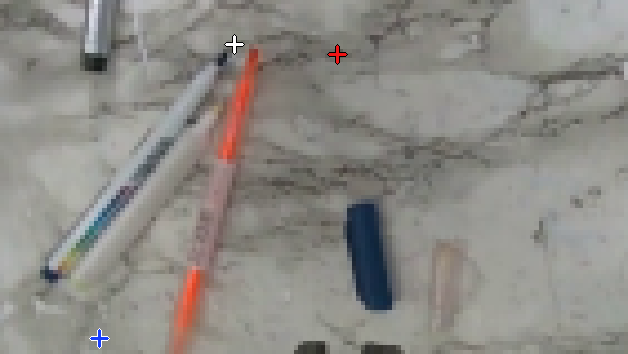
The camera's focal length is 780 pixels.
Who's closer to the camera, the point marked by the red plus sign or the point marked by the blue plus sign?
the point marked by the red plus sign

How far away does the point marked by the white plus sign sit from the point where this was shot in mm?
318 millimetres

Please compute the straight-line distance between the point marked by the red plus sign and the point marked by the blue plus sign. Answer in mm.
171 millimetres

